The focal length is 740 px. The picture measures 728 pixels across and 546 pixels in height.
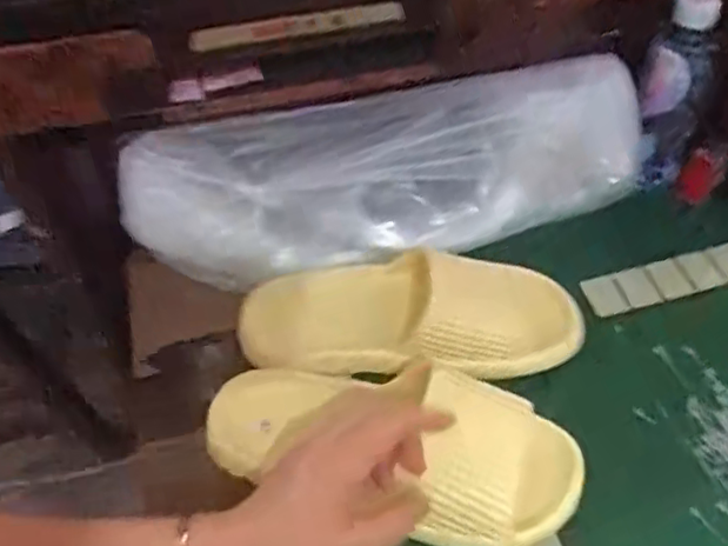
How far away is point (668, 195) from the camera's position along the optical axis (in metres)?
0.71

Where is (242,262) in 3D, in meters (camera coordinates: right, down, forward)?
(-0.100, -0.008, 0.615)

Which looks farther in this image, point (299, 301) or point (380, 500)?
point (299, 301)

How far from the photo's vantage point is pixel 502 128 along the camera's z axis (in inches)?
23.51

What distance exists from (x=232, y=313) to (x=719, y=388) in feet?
1.27

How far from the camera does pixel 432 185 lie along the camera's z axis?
24.30 inches

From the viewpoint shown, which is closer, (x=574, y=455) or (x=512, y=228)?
(x=574, y=455)

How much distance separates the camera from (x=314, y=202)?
61.7 centimetres

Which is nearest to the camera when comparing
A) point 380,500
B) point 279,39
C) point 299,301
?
point 380,500

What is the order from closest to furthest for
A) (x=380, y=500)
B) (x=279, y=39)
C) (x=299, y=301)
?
(x=380, y=500)
(x=279, y=39)
(x=299, y=301)

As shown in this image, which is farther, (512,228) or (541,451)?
(512,228)

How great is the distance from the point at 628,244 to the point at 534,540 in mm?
347

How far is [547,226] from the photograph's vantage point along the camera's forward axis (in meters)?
0.67

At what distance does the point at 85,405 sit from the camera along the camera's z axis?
923 mm

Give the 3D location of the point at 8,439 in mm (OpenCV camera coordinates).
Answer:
(-451, 212, 966)

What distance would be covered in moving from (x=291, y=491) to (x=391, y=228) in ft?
0.92

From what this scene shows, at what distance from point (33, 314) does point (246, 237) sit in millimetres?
293

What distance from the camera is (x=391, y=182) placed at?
626mm

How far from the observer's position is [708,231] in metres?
0.73

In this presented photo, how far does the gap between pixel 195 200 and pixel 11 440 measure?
0.56m

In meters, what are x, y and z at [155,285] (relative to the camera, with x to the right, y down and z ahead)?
(-0.176, 0.010, 0.634)

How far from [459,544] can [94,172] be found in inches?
15.65

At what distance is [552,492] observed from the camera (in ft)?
1.58
